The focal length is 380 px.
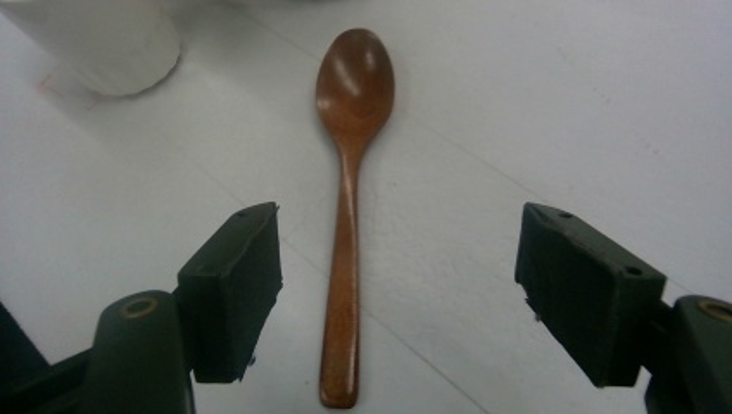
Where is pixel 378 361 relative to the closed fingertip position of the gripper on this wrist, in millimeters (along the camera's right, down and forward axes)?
(-3, 56, 44)

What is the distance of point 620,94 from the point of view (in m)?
0.197

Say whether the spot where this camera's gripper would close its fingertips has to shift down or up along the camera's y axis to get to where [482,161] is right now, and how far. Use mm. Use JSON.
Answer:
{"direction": "up", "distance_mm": 31}

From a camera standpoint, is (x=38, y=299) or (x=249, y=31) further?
(x=249, y=31)

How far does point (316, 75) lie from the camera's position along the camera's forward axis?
0.705 ft

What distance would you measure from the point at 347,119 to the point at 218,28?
0.118 m

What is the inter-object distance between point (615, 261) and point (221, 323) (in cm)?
7.4

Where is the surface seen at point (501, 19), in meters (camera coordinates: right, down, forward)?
(0.081, -0.112, 0.221)

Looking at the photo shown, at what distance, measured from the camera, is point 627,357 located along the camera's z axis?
68 mm

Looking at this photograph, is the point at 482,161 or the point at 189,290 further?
the point at 482,161

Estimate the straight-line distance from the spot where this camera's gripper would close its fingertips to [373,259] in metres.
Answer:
0.062

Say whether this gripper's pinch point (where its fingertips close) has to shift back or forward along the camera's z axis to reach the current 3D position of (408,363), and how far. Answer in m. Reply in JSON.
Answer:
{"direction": "forward", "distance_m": 0.043}

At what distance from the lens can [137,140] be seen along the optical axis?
0.680 feet

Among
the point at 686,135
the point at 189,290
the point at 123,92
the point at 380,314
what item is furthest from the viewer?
the point at 123,92

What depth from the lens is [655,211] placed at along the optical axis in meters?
0.173

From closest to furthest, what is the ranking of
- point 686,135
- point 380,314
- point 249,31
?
point 380,314
point 686,135
point 249,31

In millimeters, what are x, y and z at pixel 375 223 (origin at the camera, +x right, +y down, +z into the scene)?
(5, 7, 179)

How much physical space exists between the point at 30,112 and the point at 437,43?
24.4cm

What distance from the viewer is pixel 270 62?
0.724ft

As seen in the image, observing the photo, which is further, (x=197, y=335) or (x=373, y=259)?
(x=373, y=259)

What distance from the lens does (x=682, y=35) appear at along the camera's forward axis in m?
0.209

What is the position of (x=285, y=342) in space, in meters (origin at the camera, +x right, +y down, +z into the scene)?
(-0.034, 0.058, 0.162)

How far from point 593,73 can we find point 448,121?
0.086 metres

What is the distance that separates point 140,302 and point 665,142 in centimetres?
23.0

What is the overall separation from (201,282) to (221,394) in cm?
11.5

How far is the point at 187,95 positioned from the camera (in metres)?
0.216

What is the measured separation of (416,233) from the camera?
0.576 feet
